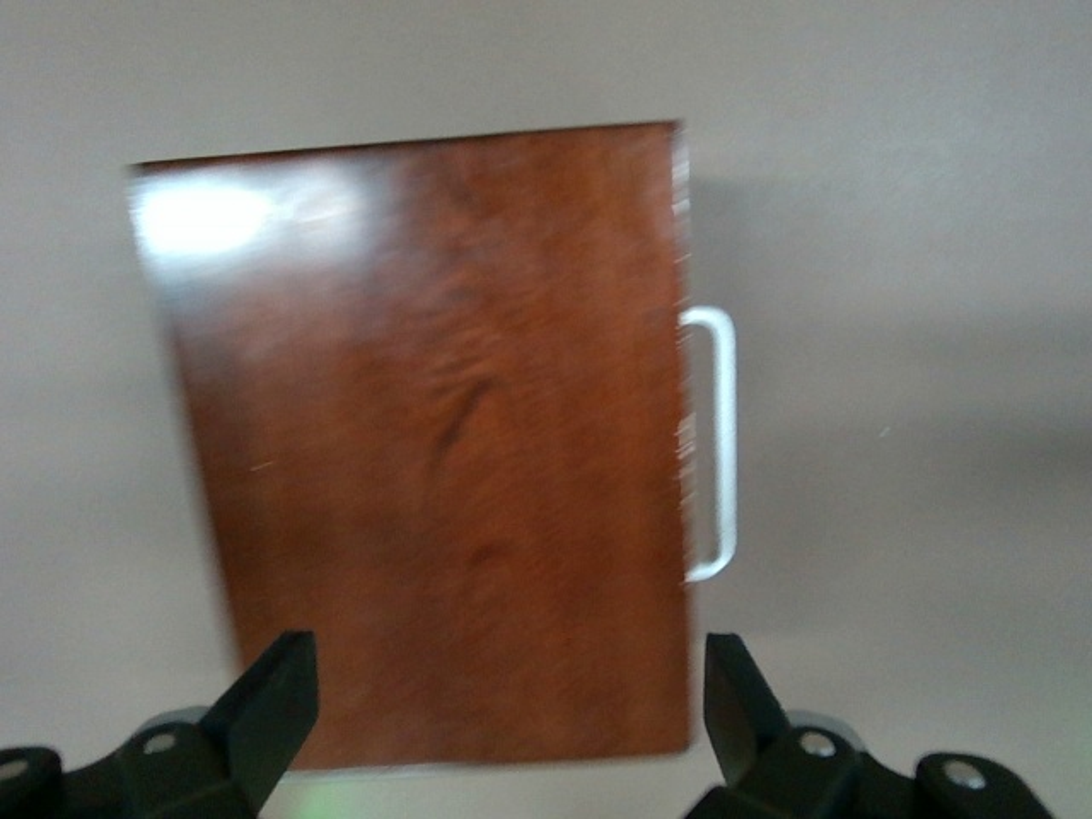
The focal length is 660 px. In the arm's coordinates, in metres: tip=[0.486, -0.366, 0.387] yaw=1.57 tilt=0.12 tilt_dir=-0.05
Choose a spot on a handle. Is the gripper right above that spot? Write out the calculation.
Handle: pixel (714, 319)
Where the gripper would land: (533, 466)
Gap right in the picture ≈ 0.103 m
Gap up in the picture ≈ 0.068 m
Picture right, in the arm's axes = (cos(yaw), sin(yaw)) = (cos(1.57), sin(1.57)) = (0.001, 1.000)
Picture up, in the arm's axes = (-sin(yaw), cos(yaw)) = (-1.000, 0.001)
Move = gap right × picture right + gap up × picture up = 0.103 × (0.001, 1.000) + 0.068 × (-1.000, 0.001) = (-0.068, 0.103) m
Target = tip + move = (0.486, -0.366) + (-0.068, 0.103) = (0.418, -0.263) m
Distance to move = √((-0.068)² + 0.103²) = 0.123 m
Lined up (within 0.02 m)? 0.123 ≥ 0.02, so no
